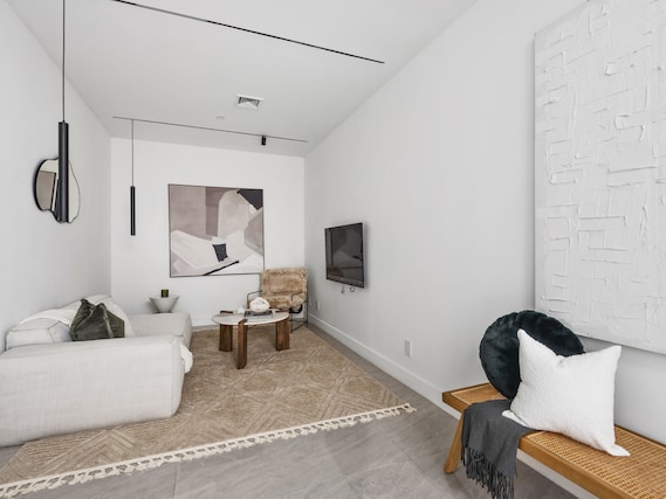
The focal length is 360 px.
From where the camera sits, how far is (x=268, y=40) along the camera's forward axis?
269 centimetres

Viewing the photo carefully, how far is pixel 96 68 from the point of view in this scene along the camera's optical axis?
3.09m

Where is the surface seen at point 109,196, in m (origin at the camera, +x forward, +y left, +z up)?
(4.93, 3.07, 0.72)

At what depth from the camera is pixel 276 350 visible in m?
4.05

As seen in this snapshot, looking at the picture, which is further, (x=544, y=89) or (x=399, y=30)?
(x=399, y=30)

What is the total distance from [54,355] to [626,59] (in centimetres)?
336

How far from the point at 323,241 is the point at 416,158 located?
2.39 metres

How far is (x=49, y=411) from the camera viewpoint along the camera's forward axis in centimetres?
221

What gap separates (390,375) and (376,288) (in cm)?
84

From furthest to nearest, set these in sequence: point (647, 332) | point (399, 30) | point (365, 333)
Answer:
1. point (365, 333)
2. point (399, 30)
3. point (647, 332)

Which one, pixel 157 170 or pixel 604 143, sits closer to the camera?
pixel 604 143

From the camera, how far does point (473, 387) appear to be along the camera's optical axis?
1.92 metres

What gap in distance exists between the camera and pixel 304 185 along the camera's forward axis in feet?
19.5

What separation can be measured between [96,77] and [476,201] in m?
3.46

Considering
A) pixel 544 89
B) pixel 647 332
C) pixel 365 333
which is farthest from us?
pixel 365 333

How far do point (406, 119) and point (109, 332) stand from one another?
114 inches

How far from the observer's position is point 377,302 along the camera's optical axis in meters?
3.55

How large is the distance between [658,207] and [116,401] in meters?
3.08

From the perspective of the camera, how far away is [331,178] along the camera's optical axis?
4.74 meters

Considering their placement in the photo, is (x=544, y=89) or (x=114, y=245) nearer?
(x=544, y=89)

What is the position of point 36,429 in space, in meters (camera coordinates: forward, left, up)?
(2.20, 1.81, -1.10)

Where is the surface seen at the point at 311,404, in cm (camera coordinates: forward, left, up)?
(268, 16, -118)

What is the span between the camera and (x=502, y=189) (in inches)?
83.4
